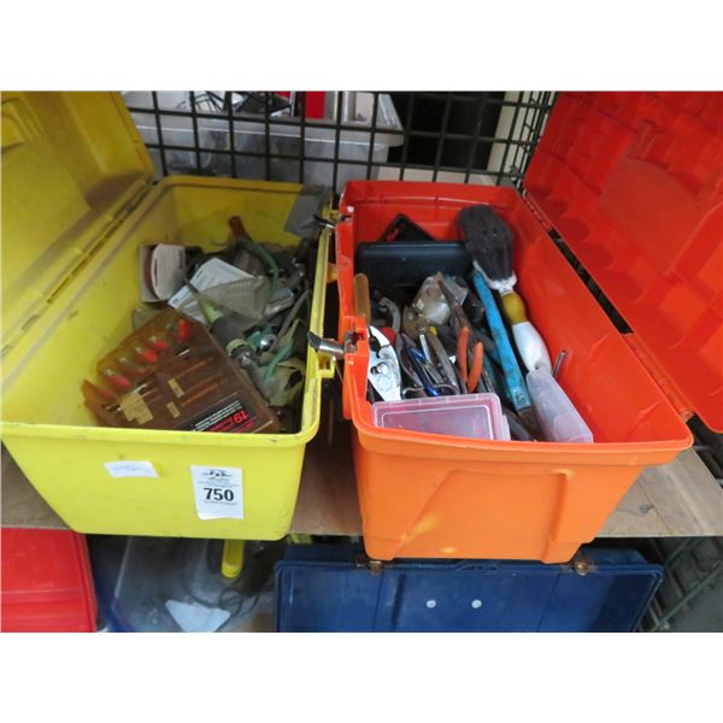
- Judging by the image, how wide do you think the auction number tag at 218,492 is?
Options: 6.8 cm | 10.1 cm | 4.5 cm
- 4.5 cm
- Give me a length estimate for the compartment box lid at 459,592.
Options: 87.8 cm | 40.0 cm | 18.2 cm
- 40.0 cm
